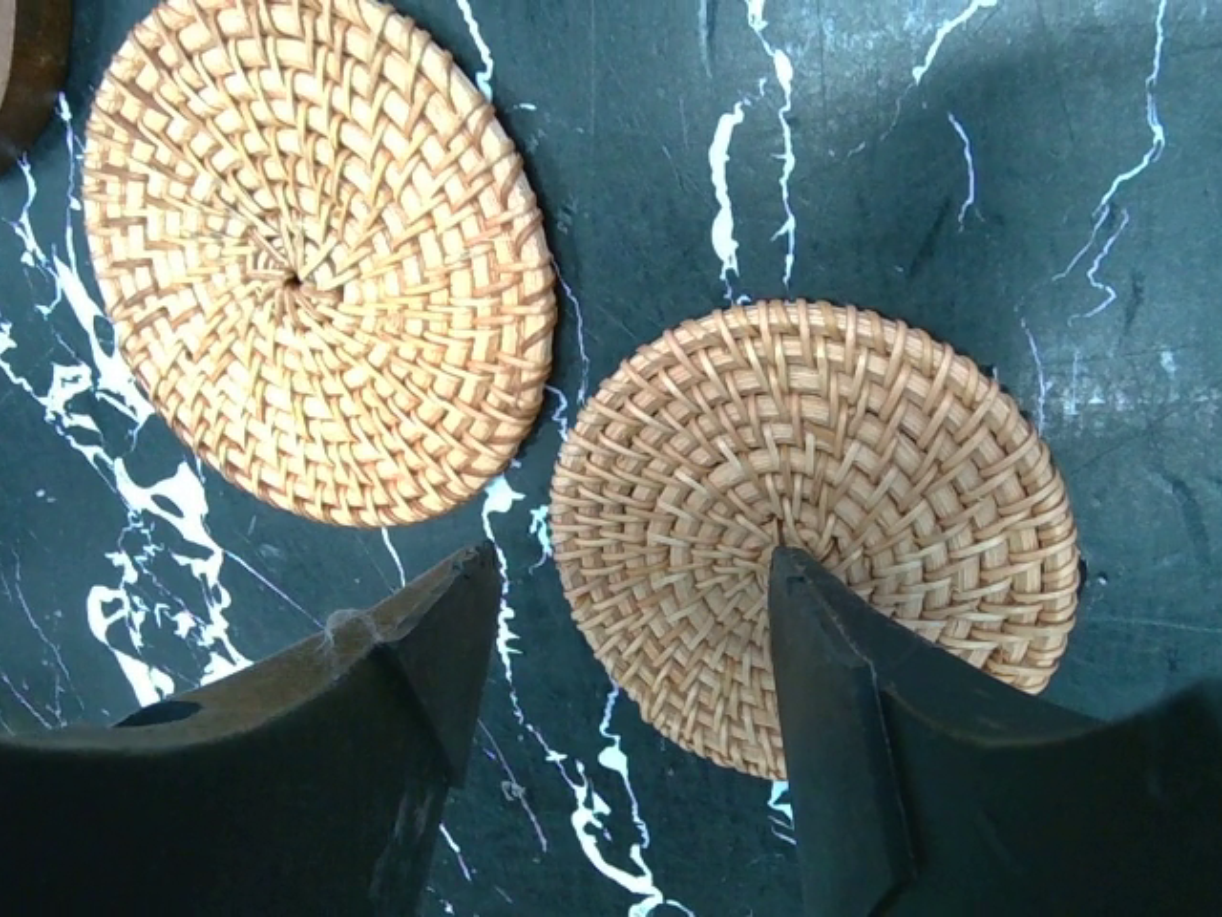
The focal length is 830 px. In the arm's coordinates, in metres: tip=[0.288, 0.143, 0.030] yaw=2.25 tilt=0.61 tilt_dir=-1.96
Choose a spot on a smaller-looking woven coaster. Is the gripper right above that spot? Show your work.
Smaller-looking woven coaster: pixel (795, 428)
Where the gripper would land: (641, 546)
Gap right in the picture ≈ 0.028 m
Gap up in the picture ≈ 0.026 m
Picture right, in the arm's axes = (cos(yaw), sin(yaw)) = (cos(2.25), sin(2.25)) = (-0.628, 0.778)
Picture up, in the arm's axes = (-sin(yaw), cos(yaw)) = (-0.778, -0.628)
Move = gap right × picture right + gap up × picture up = 0.028 × (-0.628, 0.778) + 0.026 × (-0.778, -0.628) = (-0.038, 0.005) m
Goal = tip + move = (0.288, 0.143) + (-0.038, 0.005) = (0.250, 0.148) m
Distance to move = √((-0.038)² + 0.005²) = 0.038 m
Lined up (within 0.02 m)? 0.038 ≥ 0.02, so no
